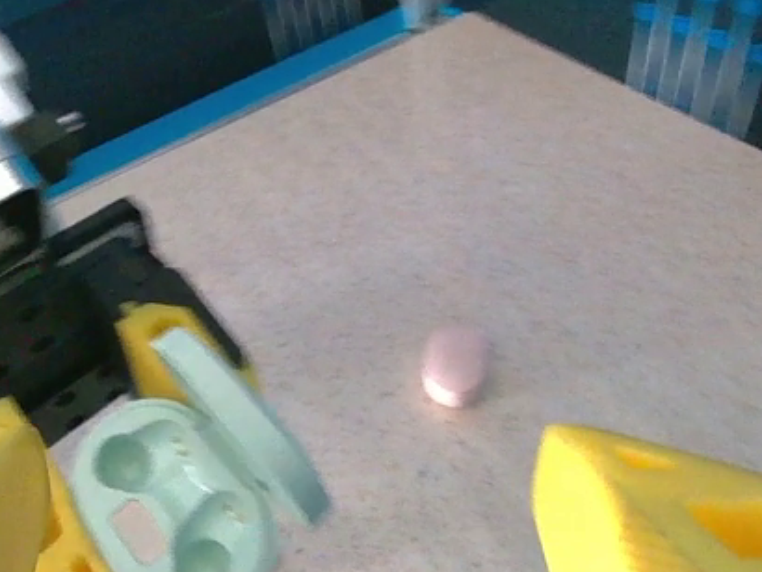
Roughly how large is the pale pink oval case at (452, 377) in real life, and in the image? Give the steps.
Real size ≈ 5.6 cm
Endpoints: (450, 405), (458, 327)
Size in the image = √((458 - 450)² + (405 - 327)²) = 78 px
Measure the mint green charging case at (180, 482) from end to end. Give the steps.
Real size ≈ 5.7 cm
Endpoints: (111, 413), (269, 570)
Size in the image = √((269 - 111)² + (570 - 413)²) = 223 px
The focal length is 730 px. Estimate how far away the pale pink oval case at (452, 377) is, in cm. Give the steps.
Depth = focal length · real size / size in the image = 730 · 5.6 / 78 = 52.4 cm
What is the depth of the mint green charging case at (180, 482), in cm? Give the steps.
Depth = focal length · real size / size in the image = 730 · 5.7 / 223 = 18.7 cm
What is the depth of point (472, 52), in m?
0.839
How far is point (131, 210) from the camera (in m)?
0.244
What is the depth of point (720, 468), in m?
0.075
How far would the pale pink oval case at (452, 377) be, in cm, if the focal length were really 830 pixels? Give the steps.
Depth = focal length · real size / size in the image = 830 · 5.6 / 78 = 59.6 cm
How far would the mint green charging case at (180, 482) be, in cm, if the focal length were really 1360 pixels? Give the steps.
Depth = focal length · real size / size in the image = 1360 · 5.7 / 223 = 34.8 cm
